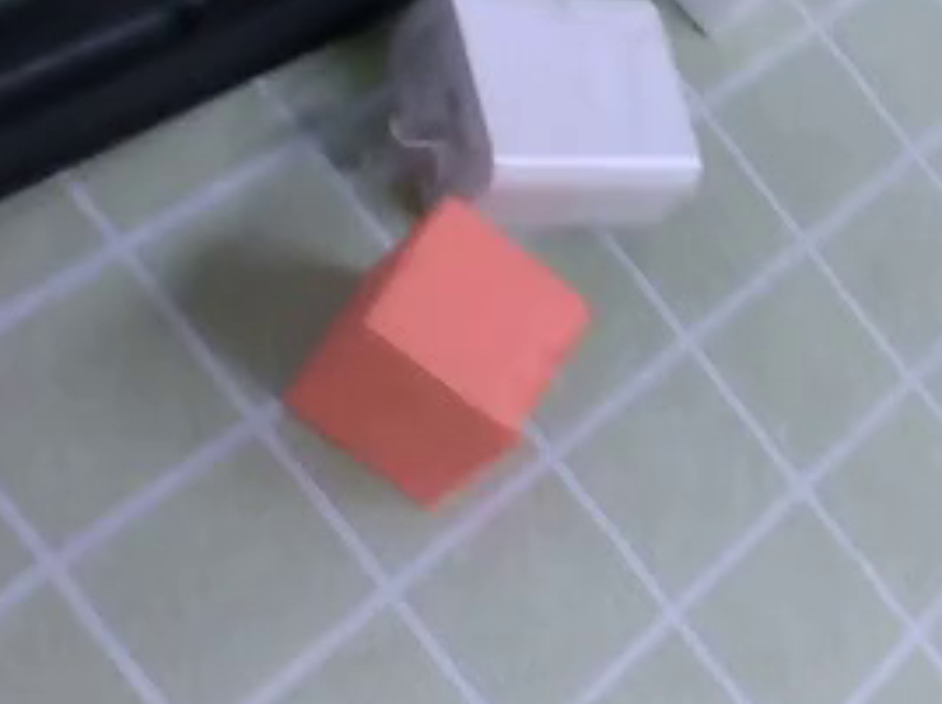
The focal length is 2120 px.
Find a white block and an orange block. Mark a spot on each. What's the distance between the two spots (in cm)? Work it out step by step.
White block: at (551, 99), depth: about 41.5 cm
Orange block: at (439, 352), depth: about 36.8 cm
Difference across the image: about 5.1 cm
Depth difference = 41.5 - 36.8 = 4.7 cm
Distance = sqrt(difference across the image^2 + depth difference^2) = sqrt(5.1^2 + 4.7^2) = 6.9 cm
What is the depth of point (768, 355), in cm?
45.8
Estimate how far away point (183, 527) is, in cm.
36.9
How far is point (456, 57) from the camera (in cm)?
41.0
